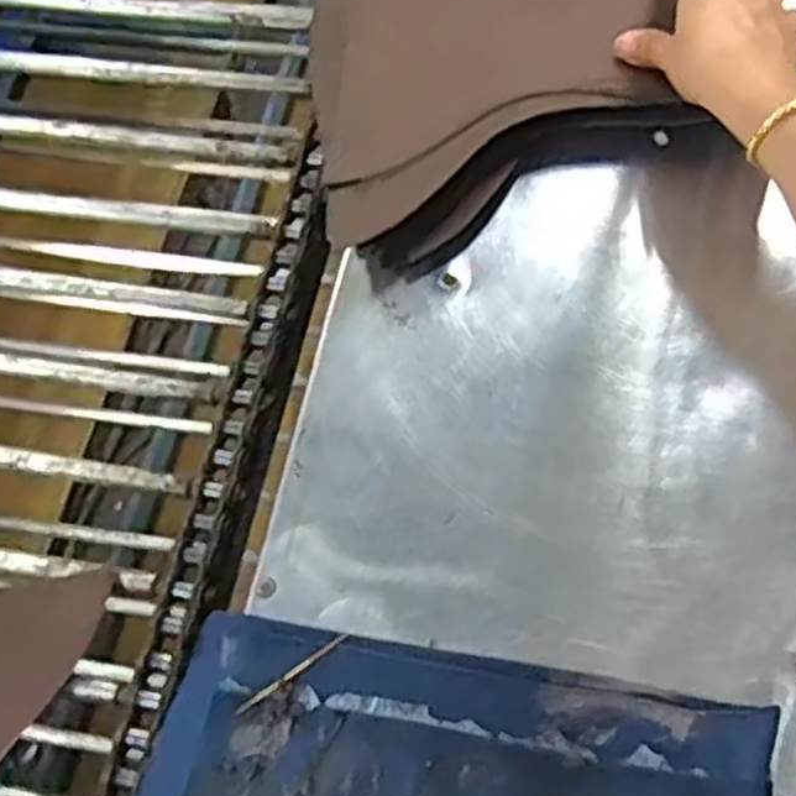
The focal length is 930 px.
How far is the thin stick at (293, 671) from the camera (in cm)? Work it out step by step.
Edge pixels: (237, 713), (347, 636)
Physical size ≈ 6.6 cm
Size in pixels = √((347 - 237)² + (713 - 636)²) = 134 px
Distance from the camera = focal length × physical size / size in pixels = 930 × 6.6 / 134 = 45.8 cm
